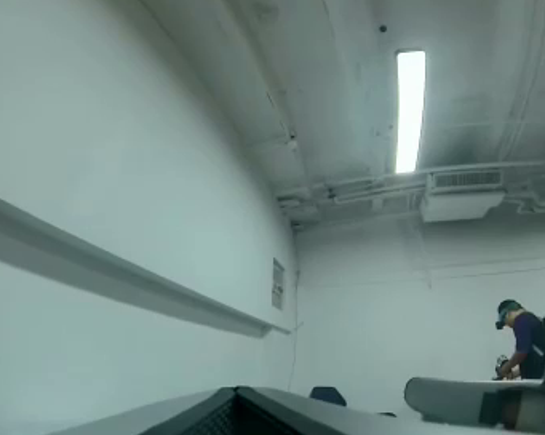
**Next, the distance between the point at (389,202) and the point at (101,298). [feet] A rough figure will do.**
The Euclidean distance from the point at (389,202) to the point at (101,298) measures 12 ft.

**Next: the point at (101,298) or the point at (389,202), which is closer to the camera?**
In the depth comparison of the point at (101,298) and the point at (389,202), the closer one is the point at (101,298).

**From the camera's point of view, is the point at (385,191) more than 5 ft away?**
Yes.

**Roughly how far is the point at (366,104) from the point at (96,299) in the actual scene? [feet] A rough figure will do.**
Taking depth into account, the point at (366,104) and the point at (96,299) are 8 ft apart.

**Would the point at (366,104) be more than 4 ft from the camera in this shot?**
Yes.

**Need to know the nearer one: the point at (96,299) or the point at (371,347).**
In the comparison between the point at (96,299) and the point at (371,347), the closer to the camera is the point at (96,299).

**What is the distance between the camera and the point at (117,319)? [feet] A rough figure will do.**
The range from the camera to the point at (117,319) is 3 ft.

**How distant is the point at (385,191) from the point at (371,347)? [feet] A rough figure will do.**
distance from the point at (371,347) to the point at (385,191) is roughly 6 ft

